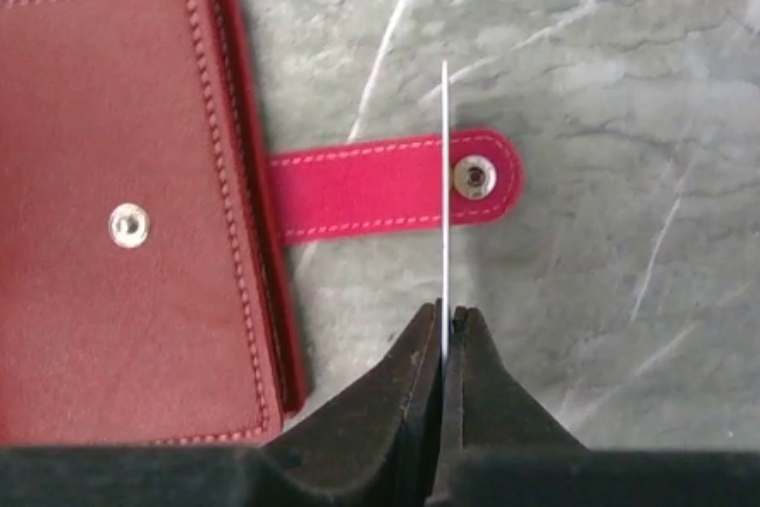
the dark-red card holder at <64, 208> lateral displacement	left by 85 mm
the thin credit card at <446, 164> sideways distance from gripper	left by 2 mm
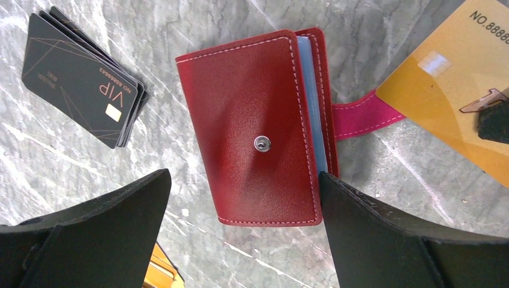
the card holder at <252, 138> lateral displacement	right by 5 mm
